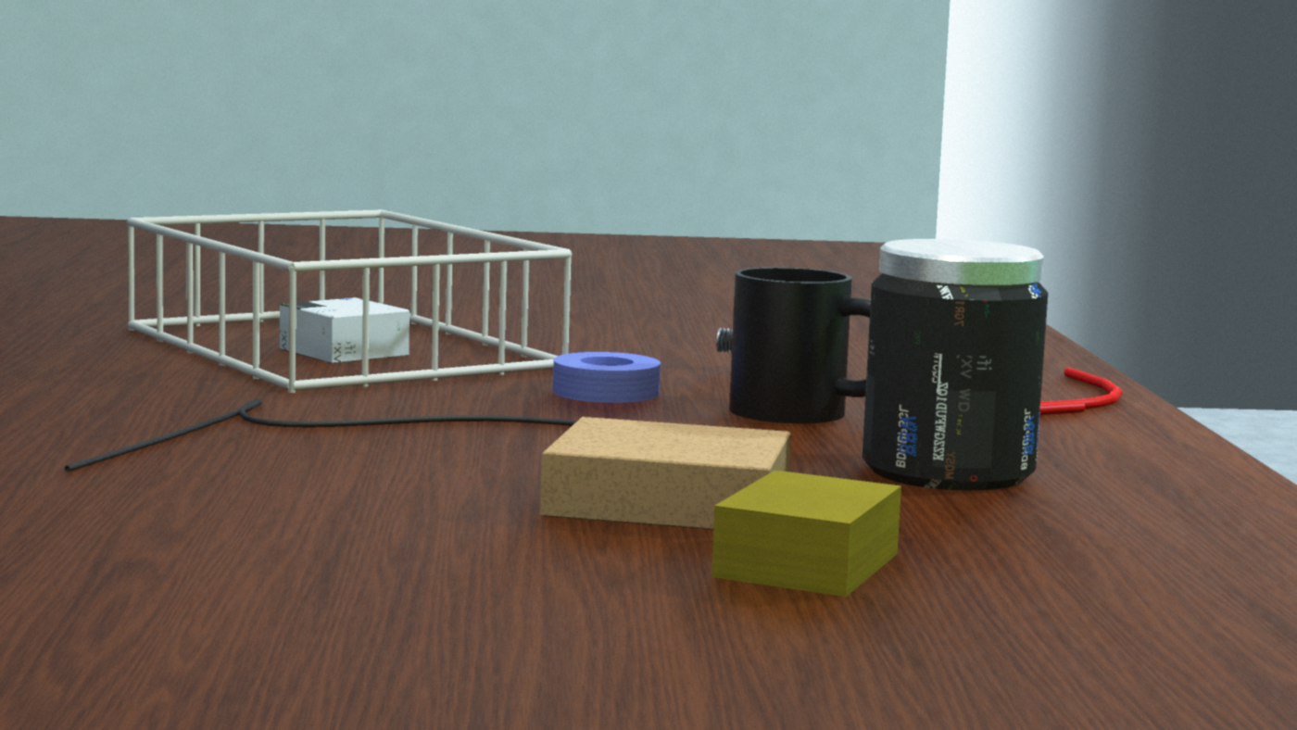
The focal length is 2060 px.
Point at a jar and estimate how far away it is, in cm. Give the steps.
Location: (955, 364)
Opposite edges: (947, 489), (962, 240)
Size in pixels = √((962 − 947)² + (489 − 240)²) = 249 px
Physical size ≈ 12.5 cm
Distance from the camera = focal length × physical size / size in pixels = 2060 × 12.5 / 249 = 103.4 cm
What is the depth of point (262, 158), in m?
4.727
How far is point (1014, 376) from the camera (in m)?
1.004
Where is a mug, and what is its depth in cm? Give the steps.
Location: (792, 345)
Opposite edges: (731, 342), (848, 348)
Size in pixels = √((848 − 731)² + (348 − 342)²) = 117 px
Physical size ≈ 6.6 cm
Distance from the camera = focal length × physical size / size in pixels = 2060 × 6.6 / 117 = 116.2 cm
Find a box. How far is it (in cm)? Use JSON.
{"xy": [342, 330], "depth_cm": 129.7}
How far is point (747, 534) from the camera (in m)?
0.835
